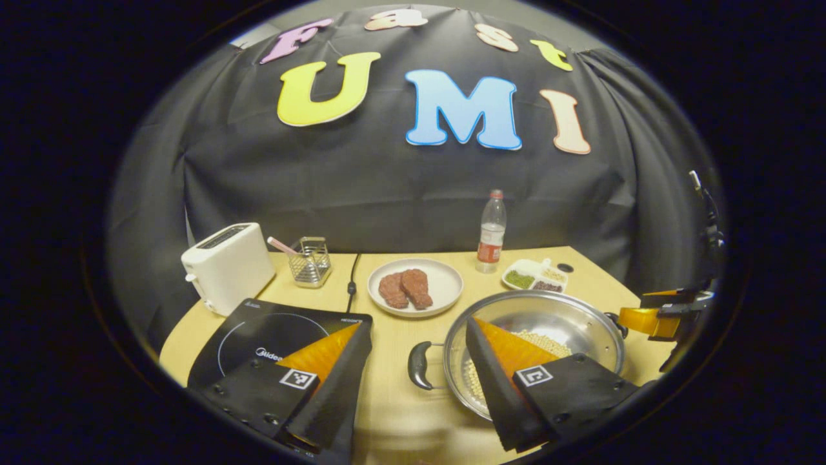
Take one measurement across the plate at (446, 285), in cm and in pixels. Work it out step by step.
Physical size: about 21.4 cm
Opposite edges: (367, 287), (463, 287)
Size in pixels = 463 - 367 = 96 px
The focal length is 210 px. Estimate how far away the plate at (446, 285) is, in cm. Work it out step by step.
Depth = focal length * physical size / size in pixels = 210 * 21.4 / 96 = 46.8 cm
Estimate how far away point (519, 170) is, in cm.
56.0
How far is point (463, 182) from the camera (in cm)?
58.4
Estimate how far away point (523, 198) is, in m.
0.583
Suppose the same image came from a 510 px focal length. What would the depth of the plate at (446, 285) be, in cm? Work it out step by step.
Depth = focal length * physical size / size in pixels = 510 * 21.4 / 96 = 113.7 cm
